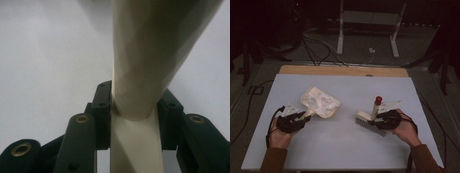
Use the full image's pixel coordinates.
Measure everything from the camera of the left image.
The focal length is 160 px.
Q1. How much is the distance from the spot at (225, 66) to the brush handle at (142, 72)?
A1. 20.9cm.

Q2. Is the spot at (206, 86) in front of the brush handle at (142, 72), as seen from the camera?
A2. No.

Q3. Which has the lower depth value, the spot at (137, 133) or the spot at (205, 78)?
A3. The spot at (137, 133).

Q4. What's the depth of the spot at (194, 54) in this frame?
A4. 21.5cm.

Q5. Which sits in front relative to the camera, the spot at (144, 102) or the spot at (15, 19)?
A5. The spot at (144, 102).

Q6. From the viewpoint of this shot, is the spot at (225, 66) under 40cm away?
A6. Yes.

Q7. Not the pixel distance, the real one: how far is the spot at (205, 78) from the spot at (15, 19)?
A7. 29.2cm.

